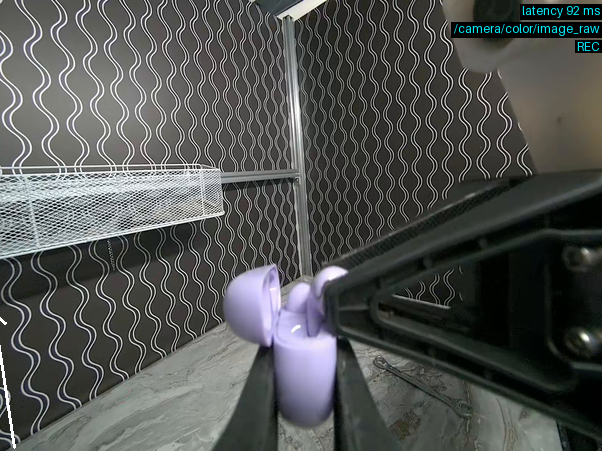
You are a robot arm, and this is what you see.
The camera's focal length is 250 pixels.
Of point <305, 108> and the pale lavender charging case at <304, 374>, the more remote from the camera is point <305, 108>.
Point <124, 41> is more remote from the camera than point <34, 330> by 8 centimetres.
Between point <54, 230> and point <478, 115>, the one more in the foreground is point <54, 230>.
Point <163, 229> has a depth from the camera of 66 centimetres.
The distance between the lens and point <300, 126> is 100 centimetres.
